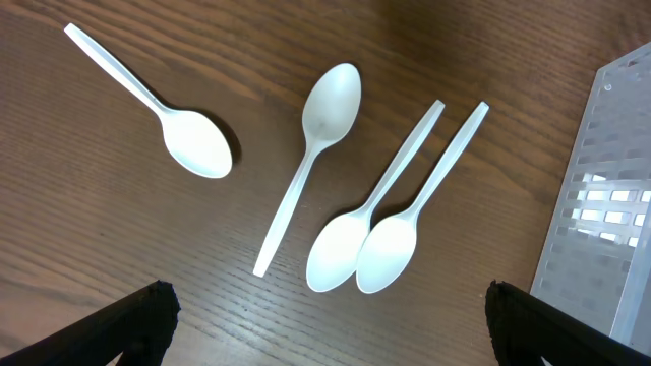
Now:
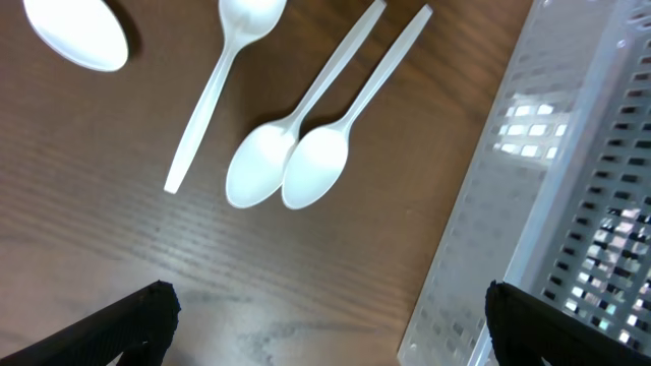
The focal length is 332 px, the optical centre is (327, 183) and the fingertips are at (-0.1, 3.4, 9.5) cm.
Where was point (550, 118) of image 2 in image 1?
[626, 206]
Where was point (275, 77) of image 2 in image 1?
[348, 174]
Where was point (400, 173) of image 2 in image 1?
[470, 256]
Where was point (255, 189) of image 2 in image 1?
[332, 275]
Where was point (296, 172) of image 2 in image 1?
[368, 260]
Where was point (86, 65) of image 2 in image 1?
[201, 174]
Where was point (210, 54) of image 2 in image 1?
[294, 158]
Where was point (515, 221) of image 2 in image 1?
[603, 313]
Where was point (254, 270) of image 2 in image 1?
[330, 351]
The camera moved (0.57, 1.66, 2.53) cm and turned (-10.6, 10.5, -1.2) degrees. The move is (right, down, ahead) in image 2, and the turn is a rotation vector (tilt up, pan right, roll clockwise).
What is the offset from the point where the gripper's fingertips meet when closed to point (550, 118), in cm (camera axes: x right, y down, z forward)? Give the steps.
Match in image 1: (626, 206)
Lens distortion: small
With the camera's turn undone = (626, 206) rotated by (10.6, -10.5, 1.2) degrees = (531, 150)
Disparity in y = 150 - 118 = 32 px
Pixels from centre = 150 - 183 = -33 px
Depth = (focal length * move down - pixels from centre * move ahead) / disparity = (332 * 1.66 - (-33) * 2.53) / 32 = (551.12 - (-83.49)) / 32 = 634.61 / 32 = 19.8 cm
Right of the camera: about 13.5 cm
Down from the camera: about -3.9 cm
From the fingertips = (right, down, depth) - fingertips = (13.5, -3.9, 19.8) - (-0.1, 3.4, 9.5) = (13.6, -7.3, 10.3) cm
Would the fingertips close on that exact spot? no
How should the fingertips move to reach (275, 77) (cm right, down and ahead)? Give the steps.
Match in image 1: (348, 174)
Lens distortion: small
With the camera's turn undone = (348, 174) rotated by (10.6, -10.5, 1.2) degrees = (287, 111)
Disparity in y = 111 - 77 = 34 px
Pixels from centre = 111 - 183 = -72 px
Depth = (focal length * move down - pixels from centre * move ahead) / disparity = (332 * 1.66 - (-72) * 2.53) / 34 = (551.12 - (-182.16)) / 34 = 733.28 / 34 = 21.6 cm
Right of the camera = (x - centre x) * depth / focal length = (275 - 327) * 21.6 / 332 = -3.4 cm
Down from the camera = (y - centre y) * depth / focal length = (77 - 183) * 21.6 / 332 = -6.9 cm
From the fingertips = (right, down, depth) - fingertips = (-3.4, -6.9, 21.6) - (-0.1, 3.4, 9.5) = (-3.3, -10.3, 12.1) cm
Would the fingertips close on that exact spot? no
